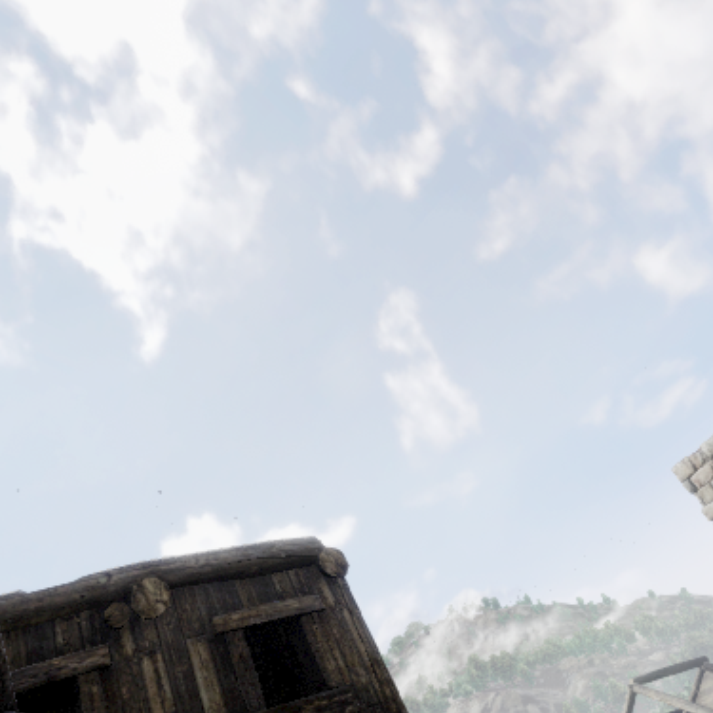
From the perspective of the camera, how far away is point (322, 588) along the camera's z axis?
7.48 m

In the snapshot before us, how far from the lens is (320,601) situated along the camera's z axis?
7.22m

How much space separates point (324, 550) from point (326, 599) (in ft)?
2.17

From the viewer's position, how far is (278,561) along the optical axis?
7494 millimetres

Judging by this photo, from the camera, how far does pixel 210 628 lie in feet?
21.6

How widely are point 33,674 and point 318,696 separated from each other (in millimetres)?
2774

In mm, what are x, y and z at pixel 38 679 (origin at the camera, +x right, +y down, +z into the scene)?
(-2921, 3027, 5630)

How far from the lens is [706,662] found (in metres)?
28.8

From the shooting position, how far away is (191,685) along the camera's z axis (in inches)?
240

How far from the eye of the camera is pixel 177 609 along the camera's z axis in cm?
665

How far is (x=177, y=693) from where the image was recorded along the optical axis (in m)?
5.99

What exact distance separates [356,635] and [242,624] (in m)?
1.42

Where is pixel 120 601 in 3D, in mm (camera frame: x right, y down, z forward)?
(-2494, 2658, 6508)

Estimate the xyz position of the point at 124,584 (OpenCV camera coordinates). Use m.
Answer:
(-2.48, 2.50, 6.60)

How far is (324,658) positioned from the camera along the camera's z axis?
6.73 m
